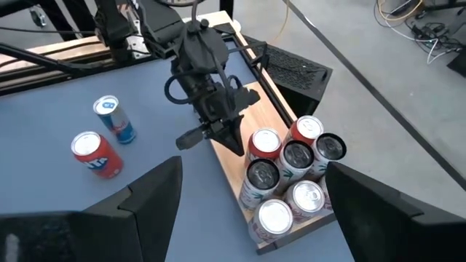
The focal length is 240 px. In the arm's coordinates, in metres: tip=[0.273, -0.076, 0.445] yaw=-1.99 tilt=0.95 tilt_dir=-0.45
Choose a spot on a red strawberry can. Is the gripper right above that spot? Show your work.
Red strawberry can: pixel (264, 144)
Where the gripper would land: below the image
Error right in the image ~ 0.056 m
Error up in the image ~ 0.175 m
Image right, in the arm's axes = (cos(yaw), sin(yaw)) = (cos(-1.99), sin(-1.99)) = (-0.407, -0.913)
Image up, in the arm's axes = (-sin(yaw), cos(yaw)) = (0.913, -0.407)
Move = error right * image right + error up * image up = 0.056 * (-0.407, -0.913) + 0.175 * (0.913, -0.407) = (0.137, -0.122) m
Target = tip + move = (0.273, -0.076) + (0.137, -0.122) = (0.410, -0.198) m
Distance to move = sqrt(0.137**2 + (-0.122)**2) = 0.183 m
Lined up (within 0.02 m)? 0.183 >= 0.02, so no
